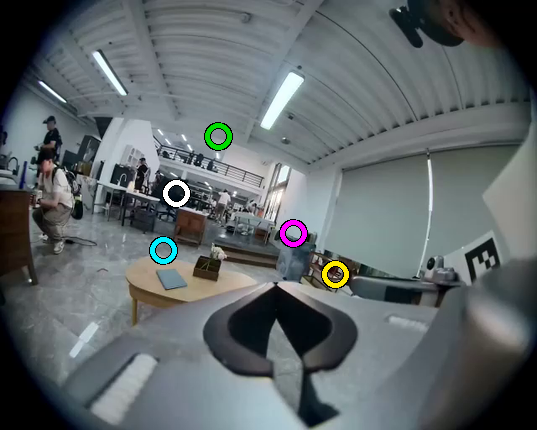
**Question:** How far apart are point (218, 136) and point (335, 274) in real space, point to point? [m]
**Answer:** 3.72

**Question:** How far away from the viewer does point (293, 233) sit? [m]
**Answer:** 3.28

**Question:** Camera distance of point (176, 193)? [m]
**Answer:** 2.93

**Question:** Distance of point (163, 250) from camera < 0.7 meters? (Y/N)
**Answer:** N

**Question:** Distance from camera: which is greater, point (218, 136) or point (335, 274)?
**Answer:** point (218, 136)

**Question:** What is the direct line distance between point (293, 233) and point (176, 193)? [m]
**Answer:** 3.33

